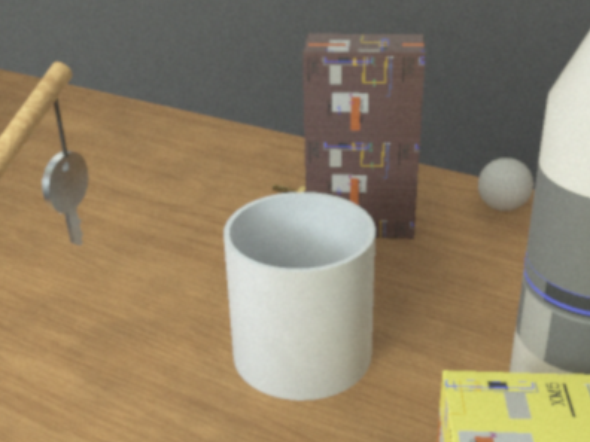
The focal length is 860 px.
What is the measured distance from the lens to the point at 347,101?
62.0cm

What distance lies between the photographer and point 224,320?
0.59 meters

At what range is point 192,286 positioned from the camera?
2.060 feet

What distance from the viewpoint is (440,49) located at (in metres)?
2.76

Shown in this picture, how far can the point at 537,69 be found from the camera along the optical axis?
2.60 meters
